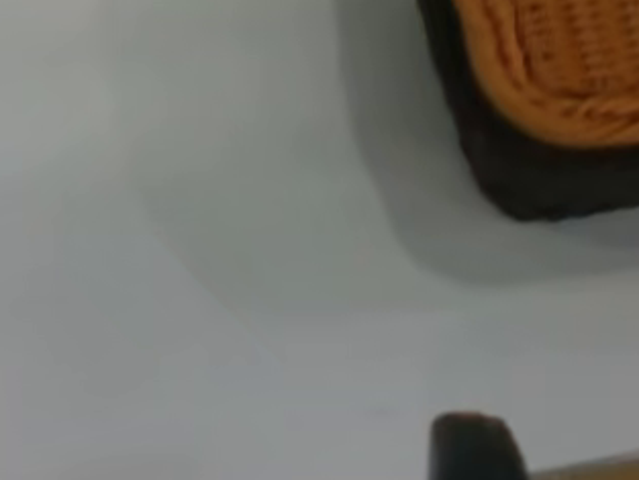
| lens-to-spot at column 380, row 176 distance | 0.558 metres |
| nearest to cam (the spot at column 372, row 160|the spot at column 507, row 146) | The spot at column 507, row 146 |
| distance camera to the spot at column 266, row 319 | 0.529 metres |
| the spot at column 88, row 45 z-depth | 0.571 metres |
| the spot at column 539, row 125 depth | 0.414 metres |
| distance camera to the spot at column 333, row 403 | 0.517 metres |
